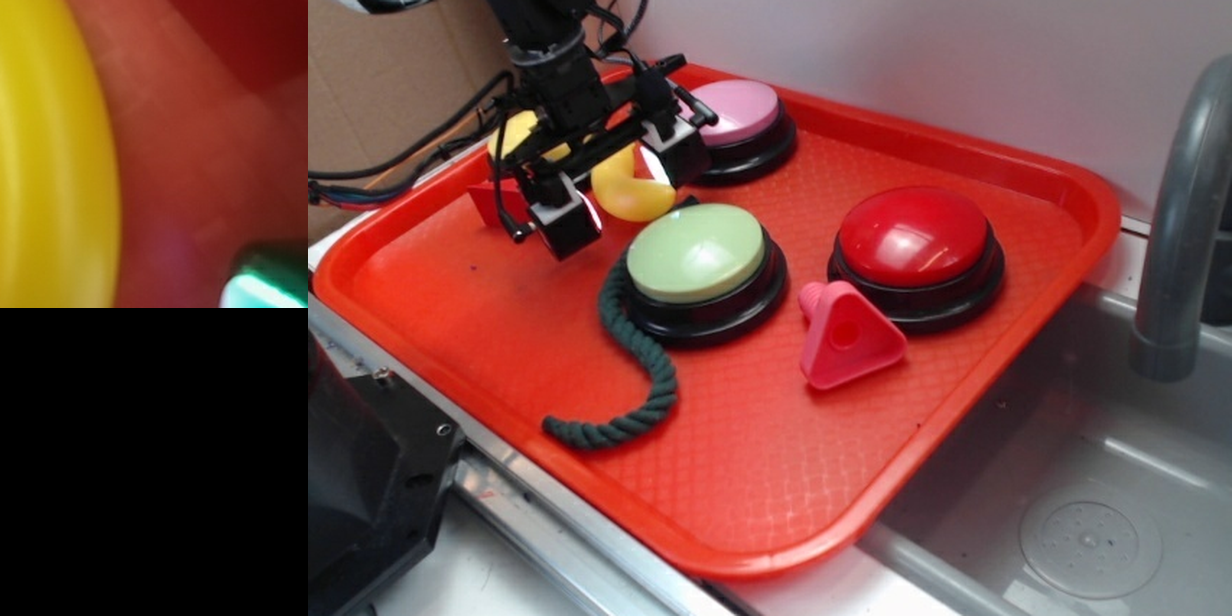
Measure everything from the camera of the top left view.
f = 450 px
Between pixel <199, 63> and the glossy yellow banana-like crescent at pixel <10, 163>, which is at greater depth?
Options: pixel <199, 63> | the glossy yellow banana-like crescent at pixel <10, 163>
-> pixel <199, 63>
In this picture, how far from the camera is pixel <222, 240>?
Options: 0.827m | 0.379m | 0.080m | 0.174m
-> 0.080m
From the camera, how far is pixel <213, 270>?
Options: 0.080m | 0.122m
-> 0.080m
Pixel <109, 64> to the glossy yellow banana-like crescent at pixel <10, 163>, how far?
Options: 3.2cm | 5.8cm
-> 3.2cm
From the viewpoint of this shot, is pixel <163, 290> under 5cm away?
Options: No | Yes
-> No
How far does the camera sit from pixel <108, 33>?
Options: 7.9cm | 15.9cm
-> 7.9cm
